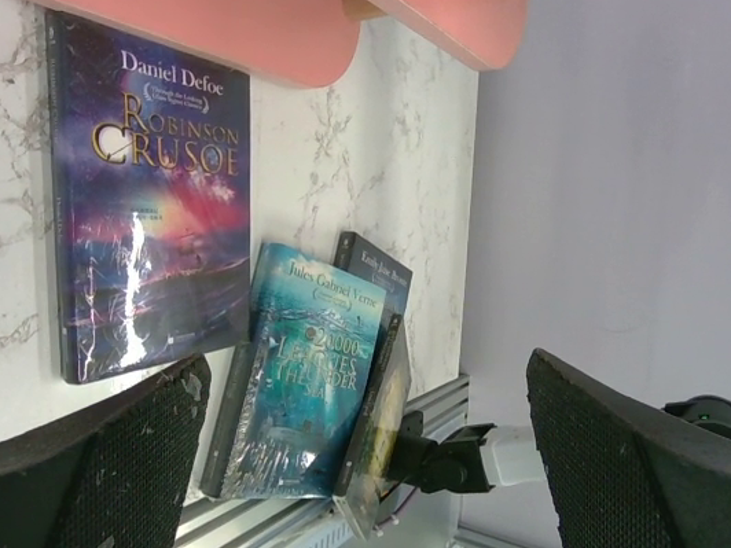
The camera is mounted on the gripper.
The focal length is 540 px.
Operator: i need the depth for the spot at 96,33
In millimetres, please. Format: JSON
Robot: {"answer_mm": 321}
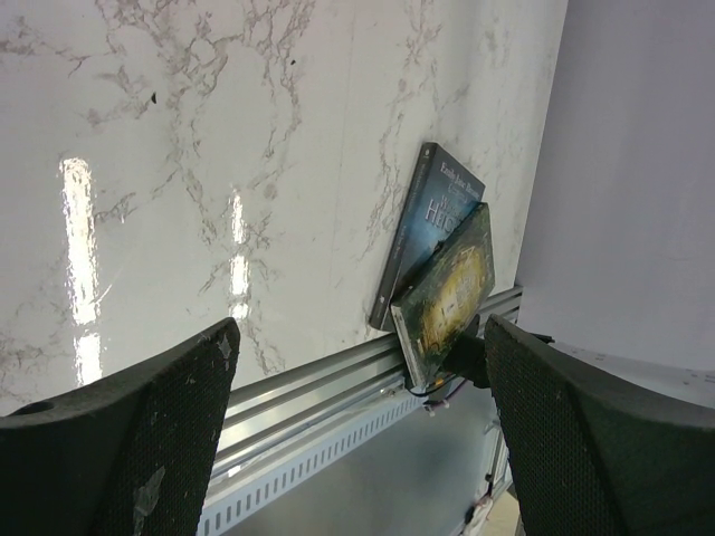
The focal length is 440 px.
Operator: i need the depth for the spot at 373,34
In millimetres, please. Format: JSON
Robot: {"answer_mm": 398}
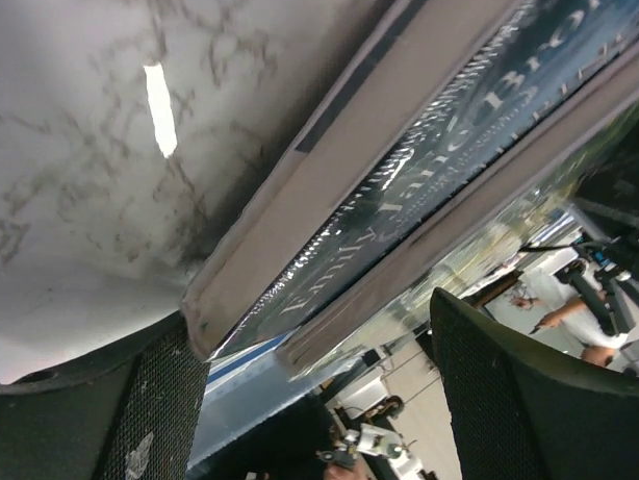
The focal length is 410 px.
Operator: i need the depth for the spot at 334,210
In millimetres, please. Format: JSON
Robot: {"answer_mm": 84}
